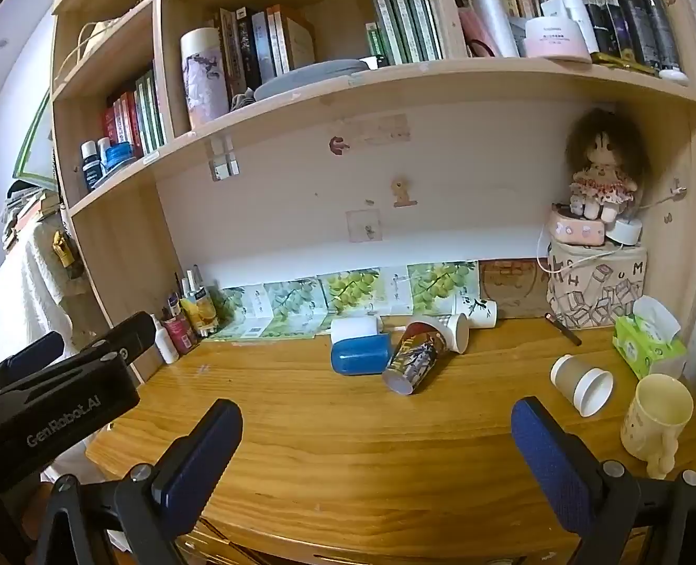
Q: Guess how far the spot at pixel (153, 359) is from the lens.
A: The depth of the spot at pixel (153, 359) is 714 mm.
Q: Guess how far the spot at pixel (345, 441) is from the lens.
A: The depth of the spot at pixel (345, 441) is 423 mm.
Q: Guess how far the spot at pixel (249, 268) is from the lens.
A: The depth of the spot at pixel (249, 268) is 807 mm.
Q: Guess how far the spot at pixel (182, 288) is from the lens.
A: The depth of the spot at pixel (182, 288) is 794 mm.
